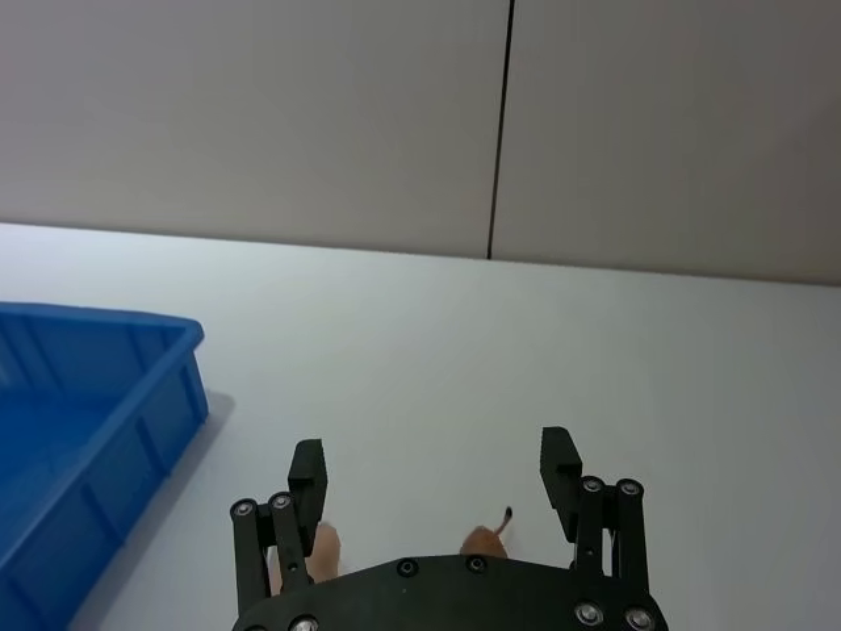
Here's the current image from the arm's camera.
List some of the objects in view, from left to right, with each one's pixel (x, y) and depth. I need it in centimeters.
- blue plastic bin: [97, 408], 36.4 cm
- light brown egg: [322, 564], 23.2 cm

